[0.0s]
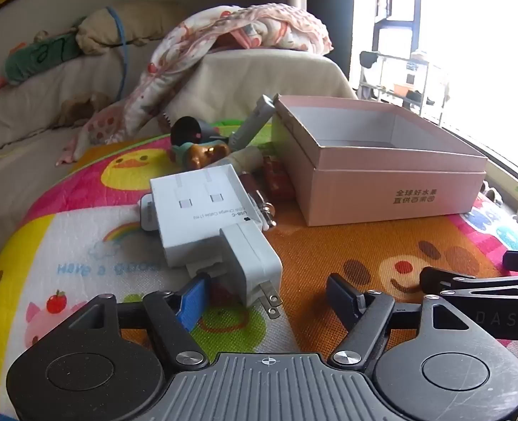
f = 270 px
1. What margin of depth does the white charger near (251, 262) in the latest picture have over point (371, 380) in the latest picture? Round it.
0.09m
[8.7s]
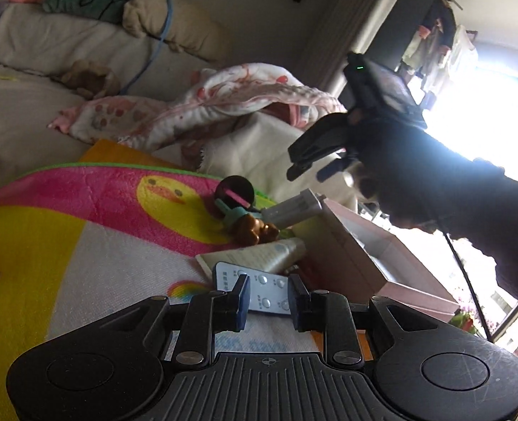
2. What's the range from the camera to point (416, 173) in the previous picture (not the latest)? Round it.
0.19m
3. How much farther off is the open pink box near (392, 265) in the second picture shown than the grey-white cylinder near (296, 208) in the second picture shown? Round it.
0.08m
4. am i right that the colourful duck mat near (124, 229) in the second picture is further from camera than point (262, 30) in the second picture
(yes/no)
no
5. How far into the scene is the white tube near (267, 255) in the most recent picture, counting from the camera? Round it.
0.25m
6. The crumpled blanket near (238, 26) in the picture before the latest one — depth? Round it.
0.40m
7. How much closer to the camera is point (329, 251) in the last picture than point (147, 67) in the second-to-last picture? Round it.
0.13m
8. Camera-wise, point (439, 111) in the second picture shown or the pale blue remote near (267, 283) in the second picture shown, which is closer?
the pale blue remote near (267, 283) in the second picture shown
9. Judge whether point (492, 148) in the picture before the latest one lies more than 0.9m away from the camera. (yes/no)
yes
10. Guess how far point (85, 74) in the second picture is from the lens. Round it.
0.63m
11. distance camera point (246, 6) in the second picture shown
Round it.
0.94m
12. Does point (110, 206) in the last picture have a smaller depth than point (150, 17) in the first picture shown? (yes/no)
yes
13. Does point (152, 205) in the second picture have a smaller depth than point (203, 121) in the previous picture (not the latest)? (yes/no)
yes
